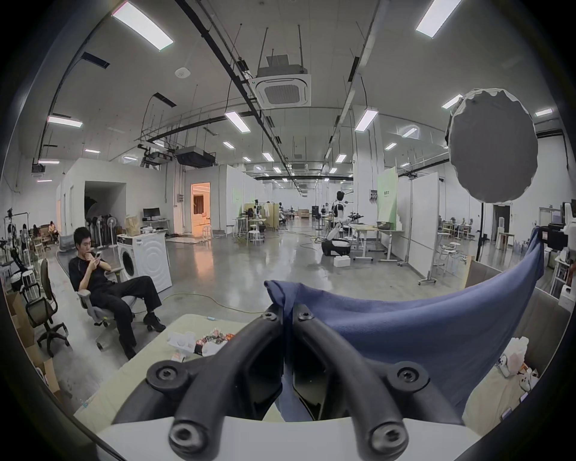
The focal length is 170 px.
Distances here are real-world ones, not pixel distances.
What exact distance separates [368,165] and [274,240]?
418.9cm

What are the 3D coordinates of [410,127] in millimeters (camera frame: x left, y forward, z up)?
(-4943, 4865, 4182)

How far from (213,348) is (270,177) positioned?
717.5 centimetres

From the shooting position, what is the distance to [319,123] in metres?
5.796

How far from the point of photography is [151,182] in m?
5.344

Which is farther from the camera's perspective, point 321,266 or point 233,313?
point 321,266

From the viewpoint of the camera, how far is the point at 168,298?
5.917 feet

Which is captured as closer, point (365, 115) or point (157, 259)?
point (157, 259)

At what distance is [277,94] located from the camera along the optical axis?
7.934 feet

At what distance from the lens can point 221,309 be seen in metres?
1.775

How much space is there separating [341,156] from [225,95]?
4806mm

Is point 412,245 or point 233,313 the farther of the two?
point 412,245

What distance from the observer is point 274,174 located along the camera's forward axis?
7435mm

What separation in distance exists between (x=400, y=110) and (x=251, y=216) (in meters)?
6.757

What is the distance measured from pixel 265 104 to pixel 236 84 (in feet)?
2.363

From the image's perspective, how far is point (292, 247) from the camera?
4.817 m

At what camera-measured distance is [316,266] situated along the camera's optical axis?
10.789ft

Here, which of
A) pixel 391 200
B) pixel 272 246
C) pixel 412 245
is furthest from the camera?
pixel 272 246

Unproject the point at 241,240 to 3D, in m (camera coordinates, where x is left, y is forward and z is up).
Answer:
(1.569, 5.616, -0.312)

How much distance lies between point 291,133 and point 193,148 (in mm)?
4065

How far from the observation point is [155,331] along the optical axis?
1.125 m

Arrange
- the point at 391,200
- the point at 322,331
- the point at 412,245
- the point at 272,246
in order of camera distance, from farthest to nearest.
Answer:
the point at 272,246
the point at 391,200
the point at 412,245
the point at 322,331

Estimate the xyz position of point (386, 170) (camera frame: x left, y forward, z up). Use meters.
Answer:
(-2.317, 3.441, 1.430)
